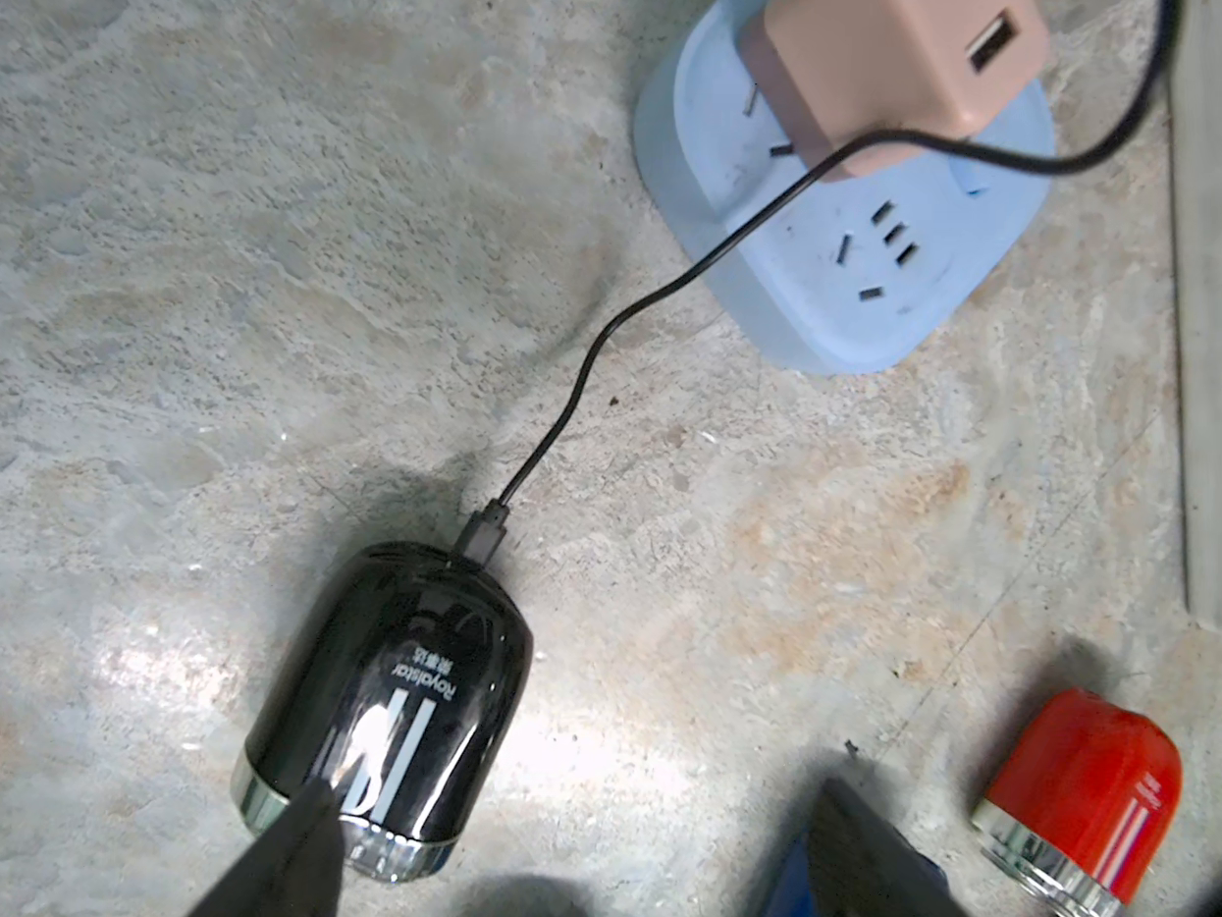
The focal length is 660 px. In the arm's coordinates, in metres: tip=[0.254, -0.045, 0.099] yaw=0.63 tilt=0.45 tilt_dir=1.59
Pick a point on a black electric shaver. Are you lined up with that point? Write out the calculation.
Black electric shaver: pixel (387, 713)
Where the gripper would land: (501, 626)
Gap right in the image: about -0.027 m
Gap up in the image: about -0.014 m
Image right, in the arm's axes = (cos(yaw), sin(yaw)) = (cos(0.63), sin(0.63)) = (0.808, 0.589)
Image up, in the arm's axes = (-sin(yaw), cos(yaw)) = (-0.589, 0.808)
Move = gap right * image right + gap up * image up = -0.027 * (0.808, 0.589) + (-0.014) * (-0.589, 0.808) = (-0.014, -0.027) m
Target = tip + move = (0.254, -0.045) + (-0.014, -0.027) = (0.240, -0.072) m
Length of the move = sqrt((-0.014)^2 + (-0.027)^2) = 0.030 m
Lined up (within 0.02 m)? 0.030 >= 0.02, so no
